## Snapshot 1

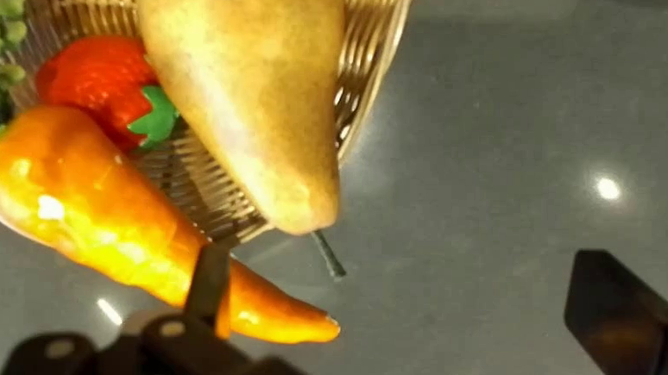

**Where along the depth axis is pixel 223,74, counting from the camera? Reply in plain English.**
From where the picture was taken, pixel 223,74 is about 17.7 centimeters away.

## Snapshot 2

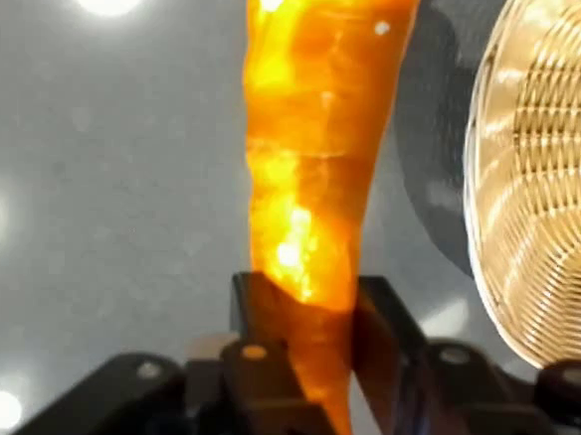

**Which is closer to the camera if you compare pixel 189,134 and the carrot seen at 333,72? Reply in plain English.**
Of the two, pixel 189,134 and the carrot seen at 333,72, the one nearest the camera is the carrot seen at 333,72.

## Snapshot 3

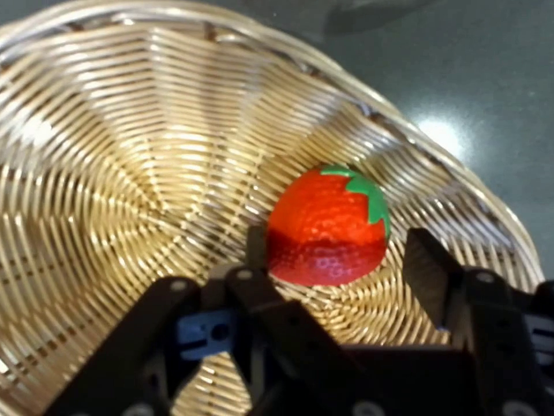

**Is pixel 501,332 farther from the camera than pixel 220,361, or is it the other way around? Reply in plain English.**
When pixel 501,332 and pixel 220,361 are compared by camera distance, the farther is pixel 220,361.

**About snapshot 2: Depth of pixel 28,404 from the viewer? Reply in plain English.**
Pixel 28,404 has a depth from the camera of 45.2 centimeters.

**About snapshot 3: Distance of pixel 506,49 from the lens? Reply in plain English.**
Measured from the camera, pixel 506,49 is 19.0 centimeters away.

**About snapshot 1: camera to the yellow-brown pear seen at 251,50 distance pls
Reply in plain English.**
Seen from the camera, the yellow-brown pear seen at 251,50 lies at a depth of 17.4 centimeters.

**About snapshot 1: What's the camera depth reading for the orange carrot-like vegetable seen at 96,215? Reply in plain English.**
Looking through the camera, the orange carrot-like vegetable seen at 96,215 is about 18.0 centimeters away.

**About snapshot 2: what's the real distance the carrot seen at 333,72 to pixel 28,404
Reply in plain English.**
Straight-line distance, the carrot seen at 333,72 to pixel 28,404: 38.3 centimeters.

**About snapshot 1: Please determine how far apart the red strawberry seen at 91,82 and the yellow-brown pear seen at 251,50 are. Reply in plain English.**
The vector from the red strawberry seen at 91,82 to the yellow-brown pear seen at 251,50 has a length of 6.2 centimeters.

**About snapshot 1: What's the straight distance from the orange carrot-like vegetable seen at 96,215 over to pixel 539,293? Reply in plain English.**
The direct distance between the orange carrot-like vegetable seen at 96,215 and pixel 539,293 works out to 25.7 centimeters.

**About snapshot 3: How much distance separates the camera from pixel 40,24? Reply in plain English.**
Pixel 40,24 sits 11.8 centimeters from the camera.

